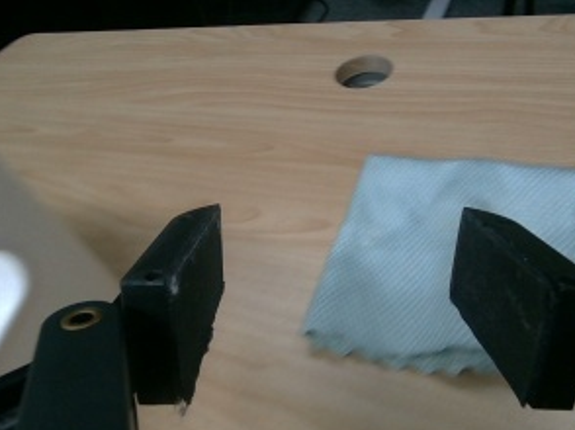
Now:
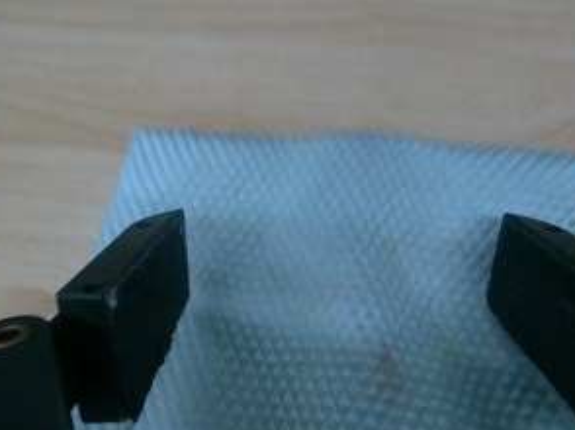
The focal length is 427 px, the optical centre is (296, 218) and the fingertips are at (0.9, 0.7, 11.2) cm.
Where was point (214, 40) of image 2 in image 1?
[398, 118]
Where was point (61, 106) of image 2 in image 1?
[322, 147]
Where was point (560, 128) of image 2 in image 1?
out of view
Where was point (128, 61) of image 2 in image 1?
[353, 128]
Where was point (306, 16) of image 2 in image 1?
[447, 107]
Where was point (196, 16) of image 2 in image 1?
[388, 107]
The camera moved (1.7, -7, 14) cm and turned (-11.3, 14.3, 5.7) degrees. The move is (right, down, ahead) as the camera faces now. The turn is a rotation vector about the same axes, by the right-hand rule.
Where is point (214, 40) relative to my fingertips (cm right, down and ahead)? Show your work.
Same point in image 1: (398, 118)
Lens distortion: small
With the camera's turn undone = (398, 118) rotated by (11.3, -14.3, -5.7) degrees = (277, 22)
Disparity in x = 277 − 214 = 63 px
Pixels from centre = 277 − 296 = -19 px
Depth = (focal length × move right − pixels from centre × move ahead) ÷ disparity = (427 × 1.7 − (-19) × 14) ÷ 63 = (725.9 − (-266)) ÷ 63 = 991.9 ÷ 63 = 15.7 cm
Right of the camera = (x − centre x) × depth ÷ focal length = (214 − 296) × 15.7 ÷ 427 = -3.0 cm
Down from the camera = (y − centre y) × depth ÷ focal length = (40 − 218) × 15.7 ÷ 427 = -6.5 cm
From the fingertips = (right, down, depth) − fingertips = (-3.0, -6.5, 15.7) − (0.9, 0.7, 11.2) = (-3.9, -7.2, 4.5) cm
Would the fingertips close on that exact spot? no
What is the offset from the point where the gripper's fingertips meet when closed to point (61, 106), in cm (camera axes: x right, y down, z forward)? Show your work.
Same point in image 1: (322, 147)
Lens distortion: small
With the camera's turn undone = (322, 147) rotated by (11.3, -14.3, -5.7) degrees = (200, 57)
Disparity in x = 200 − 61 = 139 px
Pixels from centre = 200 − 296 = -96 px
Depth = (focal length × move right − pixels from centre × move ahead) ÷ disparity = (427 × 1.7 − (-96) × 14) ÷ 139 = (725.9 − (-1344)) ÷ 139 = 2069.9 ÷ 139 = 14.9 cm
Right of the camera = (x − centre x) × depth ÷ focal length = (61 − 296) × 14.9 ÷ 427 = -8.2 cm
Down from the camera = (y − centre y) × depth ÷ focal length = (106 − 218) × 14.9 ÷ 427 = -3.9 cm
From the fingertips = (right, down, depth) − fingertips = (-8.2, -3.9, 14.9) − (0.9, 0.7, 11.2) = (-9.1, -4.6, 3.7) cm
Would the fingertips close on that exact spot? no
